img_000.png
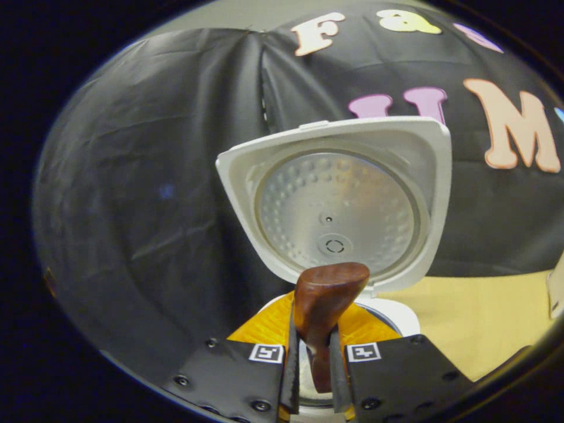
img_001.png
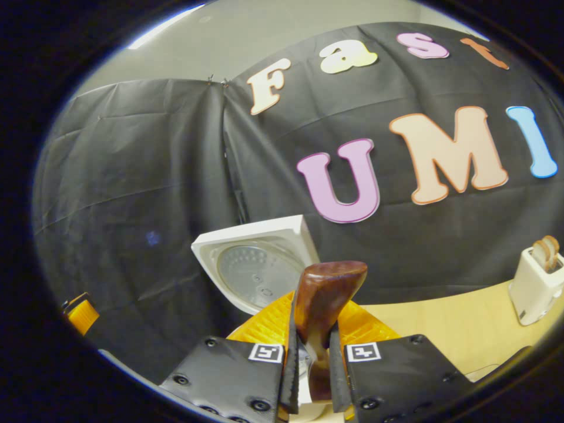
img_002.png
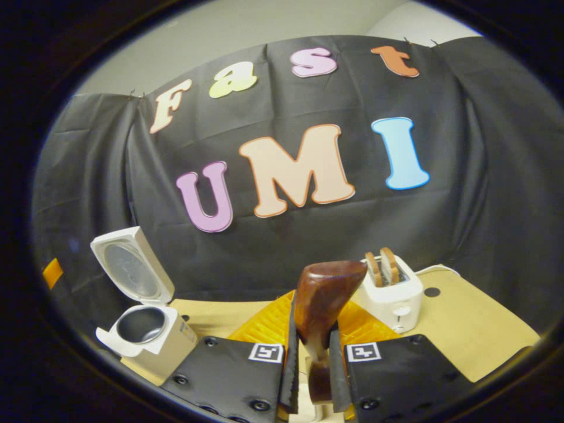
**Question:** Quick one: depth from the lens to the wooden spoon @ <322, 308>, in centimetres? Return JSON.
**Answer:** {"answer_cm": 7.6}

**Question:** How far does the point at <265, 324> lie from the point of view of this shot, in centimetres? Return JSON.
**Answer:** {"answer_cm": 9.3}

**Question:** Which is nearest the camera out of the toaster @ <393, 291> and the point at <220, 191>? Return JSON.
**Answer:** {"answer": "toaster @ <393, 291>"}

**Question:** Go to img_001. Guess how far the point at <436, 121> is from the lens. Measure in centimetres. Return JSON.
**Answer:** {"answer_cm": 37.9}

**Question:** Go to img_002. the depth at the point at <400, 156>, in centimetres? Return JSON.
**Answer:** {"answer_cm": 56.1}

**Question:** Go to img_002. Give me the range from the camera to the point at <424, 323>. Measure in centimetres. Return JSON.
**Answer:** {"answer_cm": 30.1}

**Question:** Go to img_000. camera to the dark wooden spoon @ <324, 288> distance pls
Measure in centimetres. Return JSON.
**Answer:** {"answer_cm": 7.3}

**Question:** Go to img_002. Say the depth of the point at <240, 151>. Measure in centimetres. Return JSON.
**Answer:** {"answer_cm": 68.7}

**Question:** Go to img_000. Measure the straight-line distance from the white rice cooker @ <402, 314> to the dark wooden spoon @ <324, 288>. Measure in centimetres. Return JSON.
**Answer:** {"answer_cm": 20.0}

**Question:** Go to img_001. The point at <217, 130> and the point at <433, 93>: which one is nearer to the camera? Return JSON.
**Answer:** {"answer": "point at <433, 93>"}

